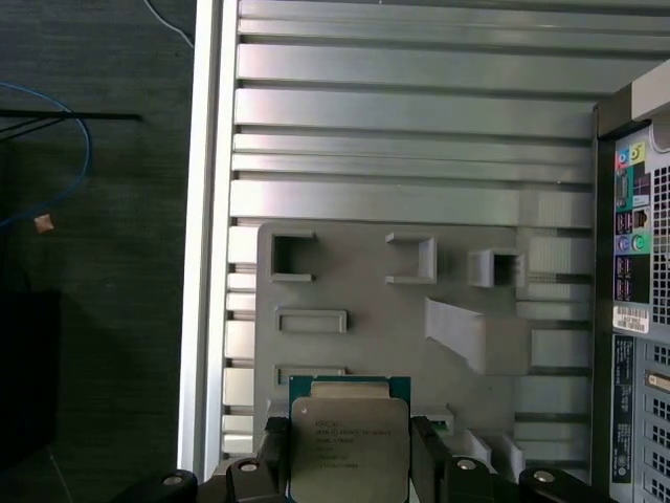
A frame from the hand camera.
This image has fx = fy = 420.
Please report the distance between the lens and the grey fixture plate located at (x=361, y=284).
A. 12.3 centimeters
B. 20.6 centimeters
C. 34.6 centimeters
C. 34.6 centimeters
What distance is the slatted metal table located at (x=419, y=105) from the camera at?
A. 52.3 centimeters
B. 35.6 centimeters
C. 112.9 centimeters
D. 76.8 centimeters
B. 35.6 centimeters
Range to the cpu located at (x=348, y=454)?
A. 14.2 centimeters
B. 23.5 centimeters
A. 14.2 centimeters
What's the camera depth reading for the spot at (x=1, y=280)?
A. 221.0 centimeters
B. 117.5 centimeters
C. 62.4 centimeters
B. 117.5 centimeters
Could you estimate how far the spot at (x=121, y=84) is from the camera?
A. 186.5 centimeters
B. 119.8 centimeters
B. 119.8 centimeters
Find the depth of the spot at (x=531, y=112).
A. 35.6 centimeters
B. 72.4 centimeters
A. 35.6 centimeters
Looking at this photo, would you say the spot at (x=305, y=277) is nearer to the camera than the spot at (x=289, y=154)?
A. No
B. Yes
B. Yes
